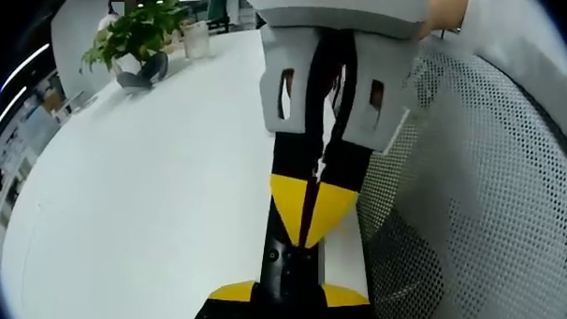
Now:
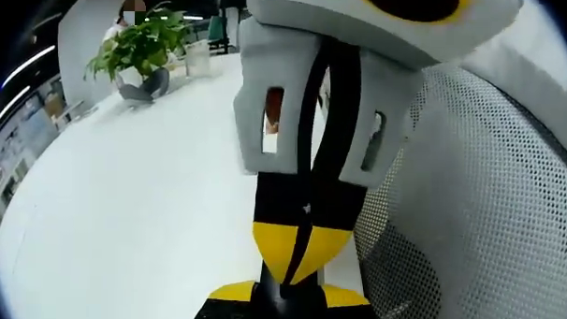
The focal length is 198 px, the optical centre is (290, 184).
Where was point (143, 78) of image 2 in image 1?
[141, 63]
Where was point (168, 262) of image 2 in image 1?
[175, 257]
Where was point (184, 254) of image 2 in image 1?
[190, 249]
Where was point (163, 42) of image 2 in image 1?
[159, 27]
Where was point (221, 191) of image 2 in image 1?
[225, 179]
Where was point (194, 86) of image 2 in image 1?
[194, 68]
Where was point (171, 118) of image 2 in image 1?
[172, 103]
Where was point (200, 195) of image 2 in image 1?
[204, 185]
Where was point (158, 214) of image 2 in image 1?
[162, 207]
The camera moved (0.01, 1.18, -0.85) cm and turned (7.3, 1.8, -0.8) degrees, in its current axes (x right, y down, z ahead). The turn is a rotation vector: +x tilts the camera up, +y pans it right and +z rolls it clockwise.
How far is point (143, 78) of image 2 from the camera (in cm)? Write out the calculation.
Match in image 1: (141, 63)
Lens distortion: too large to triangulate
Estimated depth: about 42.5 cm
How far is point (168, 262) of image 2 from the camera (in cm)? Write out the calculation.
Match in image 1: (175, 257)
Lens distortion: too large to triangulate
Estimated depth: about 14.0 cm
